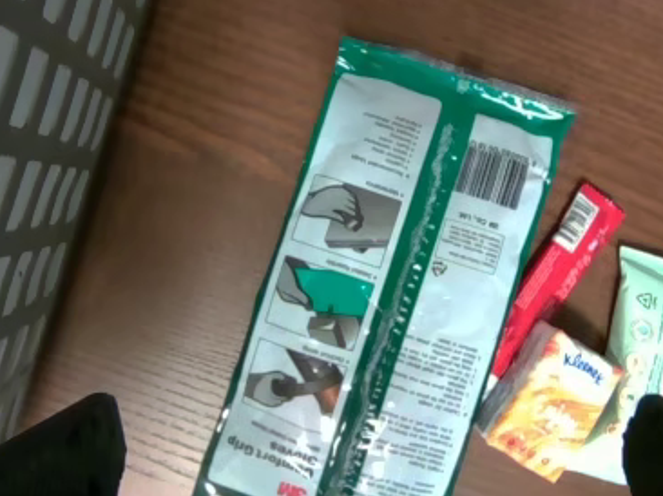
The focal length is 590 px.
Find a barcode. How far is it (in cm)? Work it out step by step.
Pixel: (495, 171)
Edges: (464, 164), (522, 184)
Apparent span = sqrt((522 - 464)**2 + (184 - 164)**2) = 61 px
Physical span ~ 3.5 cm
Distance = focal length * physical span / apparent span = 590 * 3.5 / 61 = 33.9 cm
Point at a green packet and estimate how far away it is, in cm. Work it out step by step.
Pixel: (430, 163)
Edges: (263, 285), (491, 358)
Apparent span = sqrt((491 - 263)**2 + (358 - 285)**2) = 239 px
Physical span ~ 13.1 cm
Distance = focal length * physical span / apparent span = 590 * 13.1 / 239 = 32.3 cm
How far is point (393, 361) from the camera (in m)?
0.320
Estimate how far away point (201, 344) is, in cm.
33.3
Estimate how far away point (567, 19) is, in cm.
35.3
